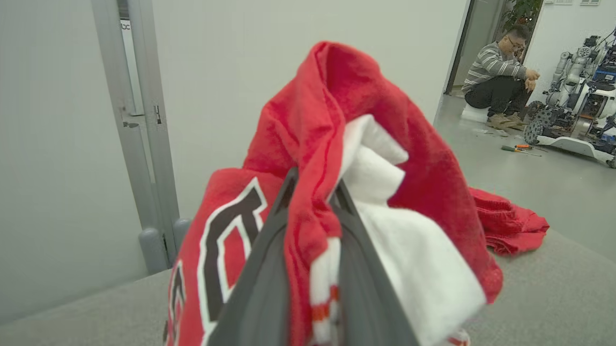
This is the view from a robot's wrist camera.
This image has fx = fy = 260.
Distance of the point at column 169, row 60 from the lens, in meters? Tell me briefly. Looks like 0.456 m.
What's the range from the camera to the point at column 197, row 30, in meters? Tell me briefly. Close to 0.457 m.
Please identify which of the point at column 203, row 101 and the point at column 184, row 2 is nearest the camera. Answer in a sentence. The point at column 184, row 2 is closest.
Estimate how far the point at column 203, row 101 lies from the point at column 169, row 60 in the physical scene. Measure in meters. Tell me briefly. Close to 0.093 m.
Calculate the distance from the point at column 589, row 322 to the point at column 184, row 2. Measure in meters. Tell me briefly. Around 0.750 m, point to point.
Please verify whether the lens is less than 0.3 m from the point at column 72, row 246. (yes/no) no
